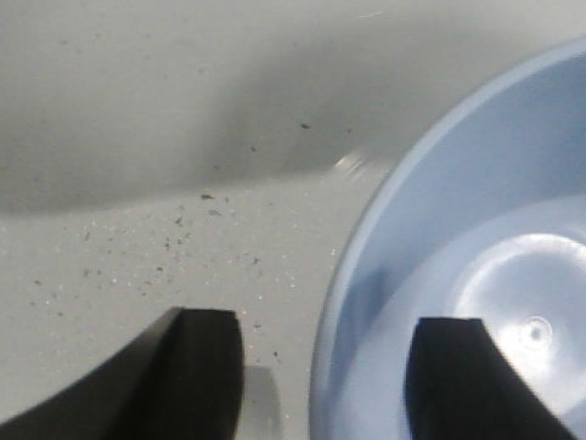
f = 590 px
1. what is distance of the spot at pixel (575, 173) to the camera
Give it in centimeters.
Approx. 14.7 cm
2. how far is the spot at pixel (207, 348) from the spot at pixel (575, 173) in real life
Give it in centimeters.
Approx. 10.3 cm
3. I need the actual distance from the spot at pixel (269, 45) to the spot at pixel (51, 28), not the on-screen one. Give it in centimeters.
Approx. 5.4 cm
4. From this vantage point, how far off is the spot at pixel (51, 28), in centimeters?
Approx. 15.5 cm
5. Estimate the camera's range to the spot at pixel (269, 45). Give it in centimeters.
Approx. 15.9 cm
